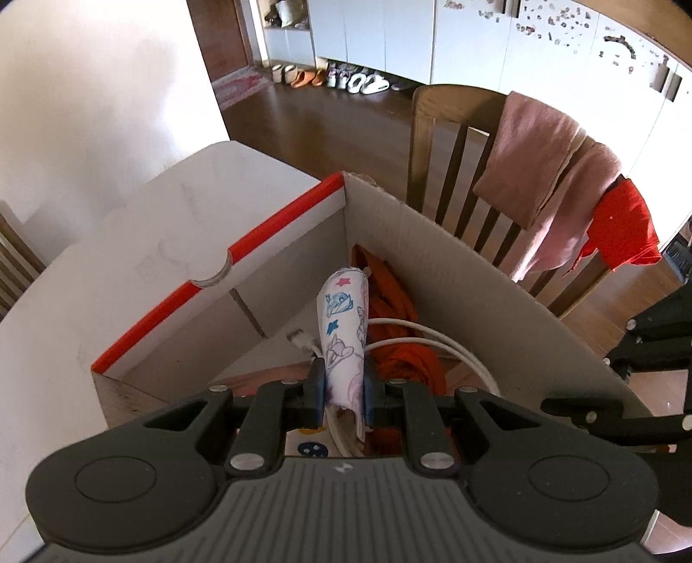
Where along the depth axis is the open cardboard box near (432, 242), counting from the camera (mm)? I'd estimate 167 mm.
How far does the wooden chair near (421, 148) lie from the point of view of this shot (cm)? Estimated at 54.4 cm.
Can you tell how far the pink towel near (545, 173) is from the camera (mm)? About 411 mm from the camera.
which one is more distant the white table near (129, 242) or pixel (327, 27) The more distant is pixel (327, 27).
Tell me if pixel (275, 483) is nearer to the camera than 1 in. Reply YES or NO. NO
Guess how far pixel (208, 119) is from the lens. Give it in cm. I'd estimate 101.9 cm.
